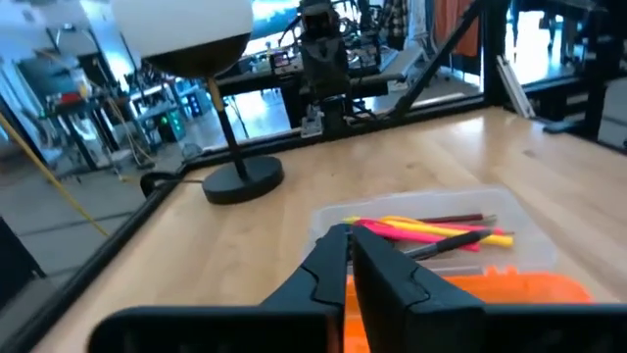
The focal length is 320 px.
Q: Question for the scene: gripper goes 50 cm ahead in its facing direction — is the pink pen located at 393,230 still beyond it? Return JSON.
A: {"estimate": false}
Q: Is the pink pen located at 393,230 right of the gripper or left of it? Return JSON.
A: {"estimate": "right"}
